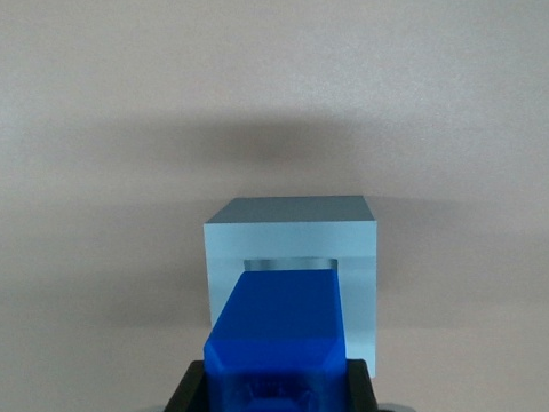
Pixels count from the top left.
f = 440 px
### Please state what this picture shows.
The picture shows a pale blue block with a recess in its face on a plain light grey surface, with a bright blue piece flanked by black parts in front of it.

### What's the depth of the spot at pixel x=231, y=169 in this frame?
It's 0.310 meters away.

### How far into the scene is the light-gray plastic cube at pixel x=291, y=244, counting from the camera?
0.233 meters or so.

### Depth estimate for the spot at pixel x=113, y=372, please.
It's 0.350 meters away.

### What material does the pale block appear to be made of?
It appears to be plastic.

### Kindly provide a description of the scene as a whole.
A pale blue, box-shaped object rests on a smooth, light grey surface, with soft shadows around it. A bright blue, tapered piece with black parts on either side extends from the bottom edge of the photo and overlaps the object. The rest of the surface is empty.

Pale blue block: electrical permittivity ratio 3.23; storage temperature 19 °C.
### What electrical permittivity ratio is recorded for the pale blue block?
3.23

